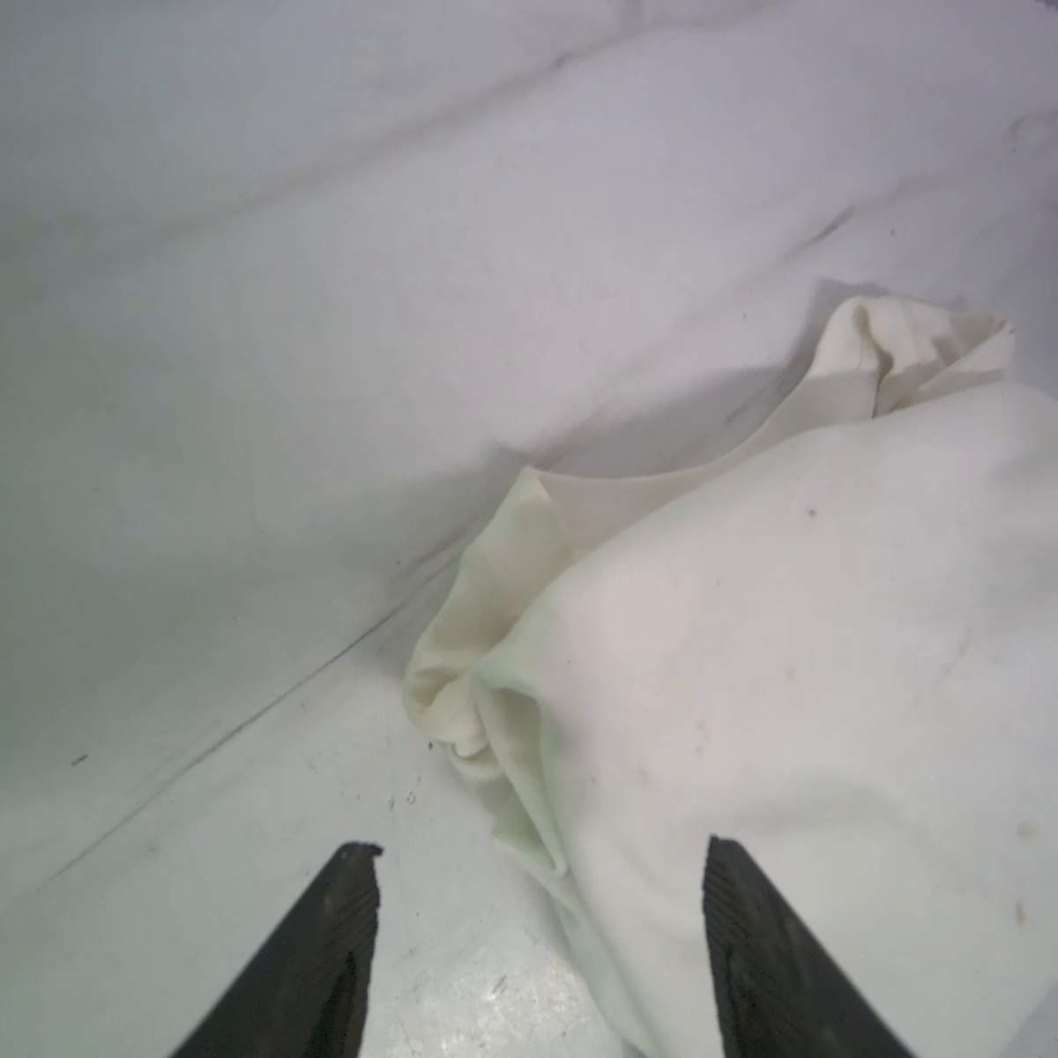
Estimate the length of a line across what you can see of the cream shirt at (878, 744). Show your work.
Real span ≈ 21.4 cm
Endpoints: (698, 466), (1042, 996)
Span in pixels = √((1042 - 698)² + (996 - 466)²) = 632 px
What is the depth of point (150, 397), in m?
0.125
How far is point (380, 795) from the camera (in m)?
0.141
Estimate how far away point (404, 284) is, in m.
0.148
